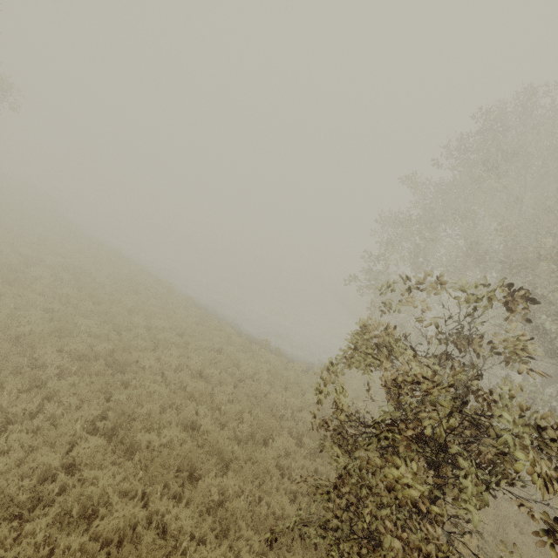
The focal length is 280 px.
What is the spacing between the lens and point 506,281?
13266 millimetres

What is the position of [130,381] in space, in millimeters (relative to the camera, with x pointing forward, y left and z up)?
(8133, 4333, -2986)

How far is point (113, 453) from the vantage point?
6152mm

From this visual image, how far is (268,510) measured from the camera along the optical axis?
19.5 ft

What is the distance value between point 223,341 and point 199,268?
17.1m

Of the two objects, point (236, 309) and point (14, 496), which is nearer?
point (14, 496)

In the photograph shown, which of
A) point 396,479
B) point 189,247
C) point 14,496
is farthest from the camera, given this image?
point 189,247

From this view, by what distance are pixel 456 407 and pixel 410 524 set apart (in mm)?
1795

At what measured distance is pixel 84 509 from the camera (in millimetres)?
4887

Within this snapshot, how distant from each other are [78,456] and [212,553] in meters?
3.27

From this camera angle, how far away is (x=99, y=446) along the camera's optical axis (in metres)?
5.73

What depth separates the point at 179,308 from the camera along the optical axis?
14336mm

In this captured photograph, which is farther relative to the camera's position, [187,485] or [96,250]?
[96,250]

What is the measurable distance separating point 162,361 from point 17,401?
13.3 ft

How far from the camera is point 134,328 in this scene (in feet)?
36.0

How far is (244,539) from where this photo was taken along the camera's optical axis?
525 cm

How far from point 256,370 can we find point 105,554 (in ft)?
24.7

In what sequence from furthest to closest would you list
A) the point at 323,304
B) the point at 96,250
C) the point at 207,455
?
the point at 323,304
the point at 96,250
the point at 207,455

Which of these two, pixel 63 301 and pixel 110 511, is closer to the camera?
pixel 110 511

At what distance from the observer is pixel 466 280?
10.3ft
